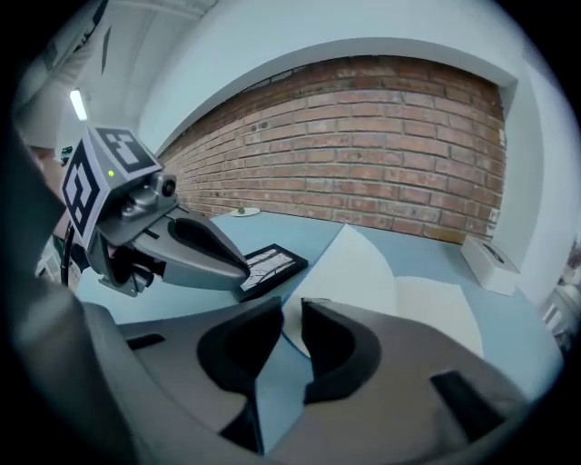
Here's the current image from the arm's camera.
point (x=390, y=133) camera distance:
34.7 cm
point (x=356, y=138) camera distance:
41.1 cm
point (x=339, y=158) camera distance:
46.5 cm
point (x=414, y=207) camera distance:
38.8 cm
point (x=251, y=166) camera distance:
67.0 cm
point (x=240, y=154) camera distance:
68.0 cm
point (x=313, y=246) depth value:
36.8 cm
